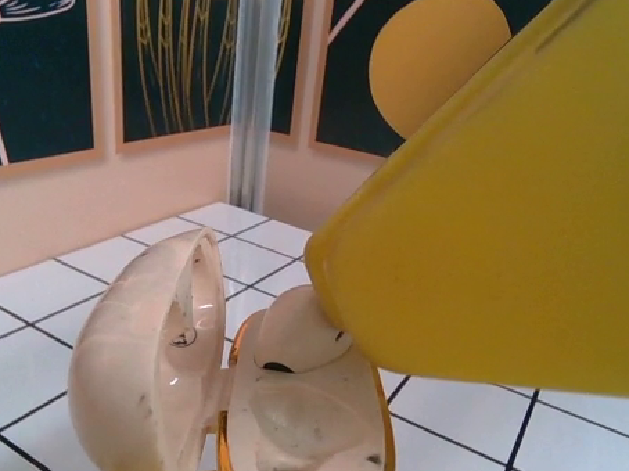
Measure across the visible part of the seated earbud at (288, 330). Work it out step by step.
Physical size ≈ 1.2 cm
Edges: (270, 307), (316, 367)
Size in pixels = √((316 - 270)² + (367 - 307)²) = 76 px
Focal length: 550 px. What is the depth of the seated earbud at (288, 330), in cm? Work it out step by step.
Distance = focal length · physical size / size in pixels = 550 · 1.2 / 76 = 8.7 cm
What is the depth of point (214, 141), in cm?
78.2
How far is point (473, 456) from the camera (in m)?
0.40
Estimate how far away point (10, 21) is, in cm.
48.3
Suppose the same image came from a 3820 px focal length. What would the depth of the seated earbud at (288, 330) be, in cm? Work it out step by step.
Distance = focal length · physical size / size in pixels = 3820 · 1.2 / 76 = 60.3 cm
